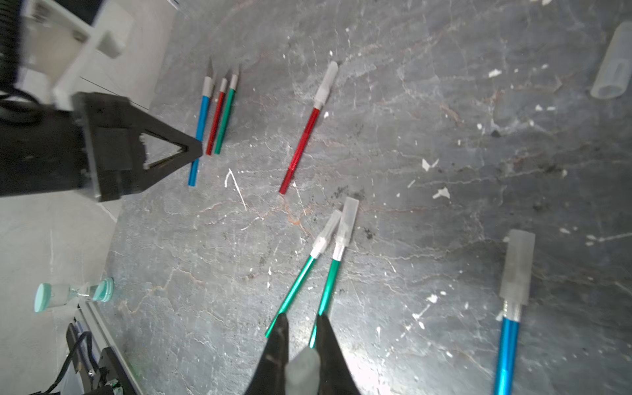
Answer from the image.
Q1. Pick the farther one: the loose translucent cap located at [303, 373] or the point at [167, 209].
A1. I'd go with the point at [167, 209].

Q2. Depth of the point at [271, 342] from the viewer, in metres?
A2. Depth: 0.076 m.

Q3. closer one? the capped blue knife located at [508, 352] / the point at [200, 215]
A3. The capped blue knife located at [508, 352], by the look of it.

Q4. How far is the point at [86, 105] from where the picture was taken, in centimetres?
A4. Depth: 13.8 cm.

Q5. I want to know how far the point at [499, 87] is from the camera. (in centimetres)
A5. Around 16.0 cm.

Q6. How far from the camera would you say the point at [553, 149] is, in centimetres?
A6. Depth: 14.0 cm.

